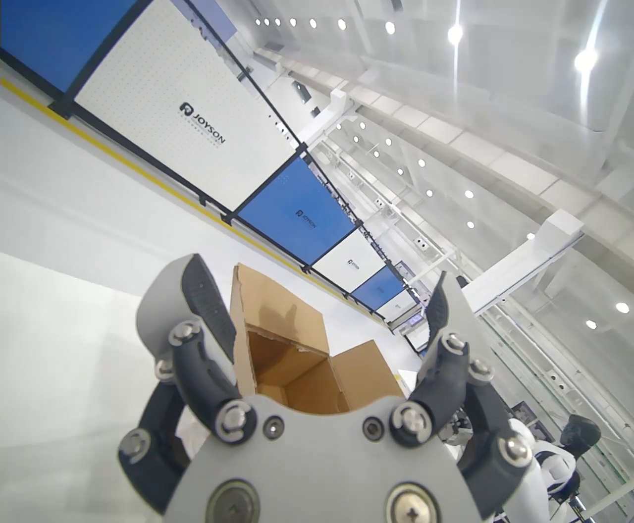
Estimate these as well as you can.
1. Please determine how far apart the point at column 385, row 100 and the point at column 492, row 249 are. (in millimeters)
5178 mm
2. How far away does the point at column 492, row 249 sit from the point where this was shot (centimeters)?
640.0 cm
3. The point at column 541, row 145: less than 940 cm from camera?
yep
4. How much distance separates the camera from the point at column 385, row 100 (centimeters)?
668.5 cm
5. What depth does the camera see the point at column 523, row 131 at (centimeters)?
449.1 cm
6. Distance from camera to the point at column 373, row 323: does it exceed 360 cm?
yep
